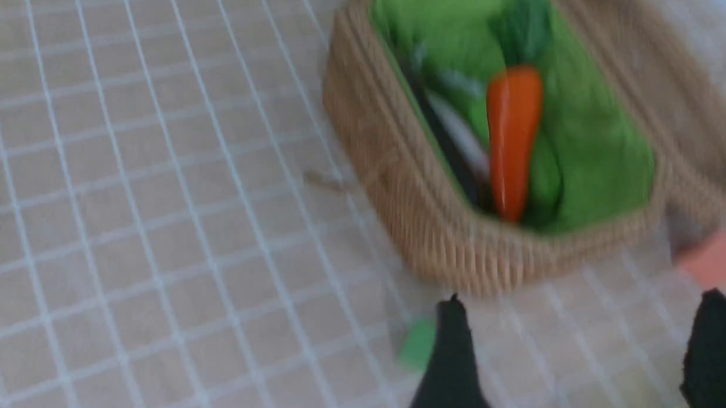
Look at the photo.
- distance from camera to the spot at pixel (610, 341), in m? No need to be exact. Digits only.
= 0.42
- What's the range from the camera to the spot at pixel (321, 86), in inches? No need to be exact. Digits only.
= 19
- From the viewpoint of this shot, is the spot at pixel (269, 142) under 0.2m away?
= no
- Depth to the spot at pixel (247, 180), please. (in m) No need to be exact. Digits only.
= 0.44
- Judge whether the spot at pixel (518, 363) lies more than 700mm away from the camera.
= no
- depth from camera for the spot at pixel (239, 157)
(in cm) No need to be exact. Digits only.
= 45
